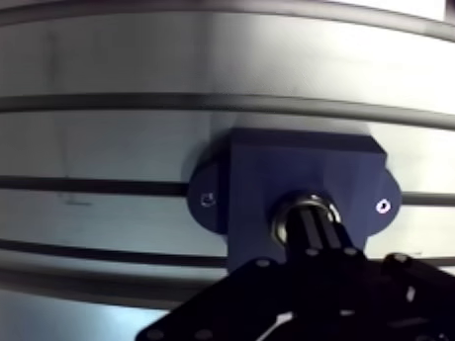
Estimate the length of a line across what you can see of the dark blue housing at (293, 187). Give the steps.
True size: about 10.5 cm
Opposite edges: (188, 208), (388, 169)
Size in pixels = sqrt((388 - 188)^2 + (208 - 169)^2) = 204 px
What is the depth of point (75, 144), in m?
0.193
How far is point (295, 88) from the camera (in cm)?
18.1
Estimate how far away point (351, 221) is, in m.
0.190
